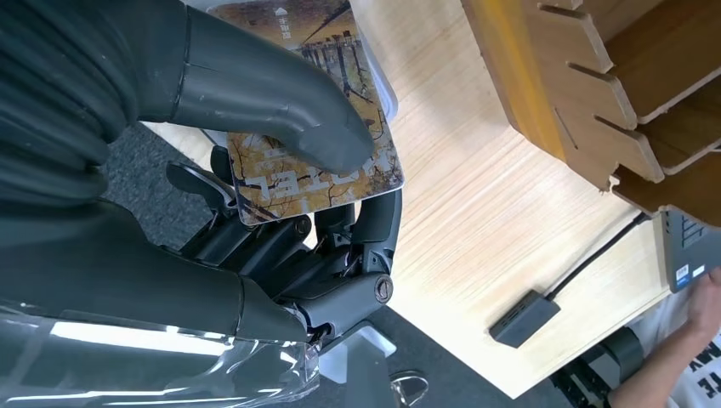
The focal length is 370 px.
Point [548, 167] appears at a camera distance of 11.5 inches.
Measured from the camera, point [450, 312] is 14.2 inches away.
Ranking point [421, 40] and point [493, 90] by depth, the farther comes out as point [493, 90].
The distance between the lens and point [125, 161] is 35.3 inches.
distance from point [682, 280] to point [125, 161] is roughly 43.2 inches
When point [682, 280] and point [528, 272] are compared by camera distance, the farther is point [682, 280].
